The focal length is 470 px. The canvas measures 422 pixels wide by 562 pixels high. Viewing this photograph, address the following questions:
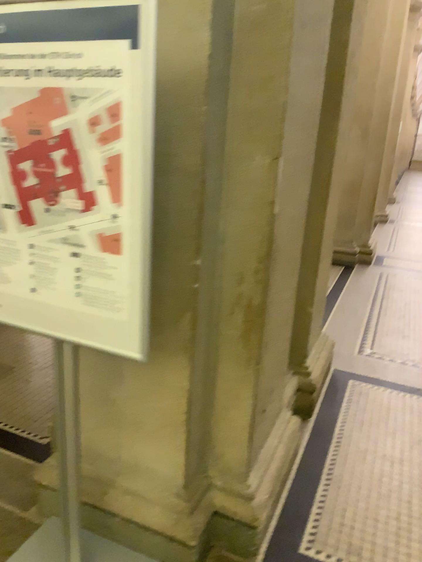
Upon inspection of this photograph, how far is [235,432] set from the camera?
5.76 ft

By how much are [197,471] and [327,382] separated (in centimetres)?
160

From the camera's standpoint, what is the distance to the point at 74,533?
61.7 inches

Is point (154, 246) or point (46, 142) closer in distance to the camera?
point (46, 142)

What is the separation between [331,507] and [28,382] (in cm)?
187

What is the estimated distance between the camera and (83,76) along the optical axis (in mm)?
1083

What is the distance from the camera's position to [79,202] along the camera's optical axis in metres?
1.17

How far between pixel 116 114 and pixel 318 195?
1.63 metres

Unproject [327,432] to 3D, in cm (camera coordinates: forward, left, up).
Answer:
(256, -64, -87)

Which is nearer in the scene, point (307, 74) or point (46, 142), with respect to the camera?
point (46, 142)

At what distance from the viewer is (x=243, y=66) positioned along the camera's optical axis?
1.42 metres

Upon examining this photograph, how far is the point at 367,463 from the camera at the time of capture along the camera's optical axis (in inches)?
91.6

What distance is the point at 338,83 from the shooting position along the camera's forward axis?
7.34 ft

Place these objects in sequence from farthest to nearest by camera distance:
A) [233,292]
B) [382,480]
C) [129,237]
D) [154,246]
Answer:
[382,480] > [233,292] > [154,246] > [129,237]

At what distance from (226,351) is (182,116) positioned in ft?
2.70

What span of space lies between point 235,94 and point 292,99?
0.61 feet

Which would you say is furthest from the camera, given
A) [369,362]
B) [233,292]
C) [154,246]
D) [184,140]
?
[369,362]

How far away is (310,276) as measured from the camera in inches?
103

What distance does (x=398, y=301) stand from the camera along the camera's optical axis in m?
4.80

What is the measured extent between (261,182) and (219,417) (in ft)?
2.93

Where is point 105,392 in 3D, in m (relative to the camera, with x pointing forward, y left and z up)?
(1.73, 0.39, -0.44)

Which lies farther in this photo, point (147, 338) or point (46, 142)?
point (147, 338)

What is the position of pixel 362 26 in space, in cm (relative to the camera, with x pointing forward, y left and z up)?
(257, -84, 137)
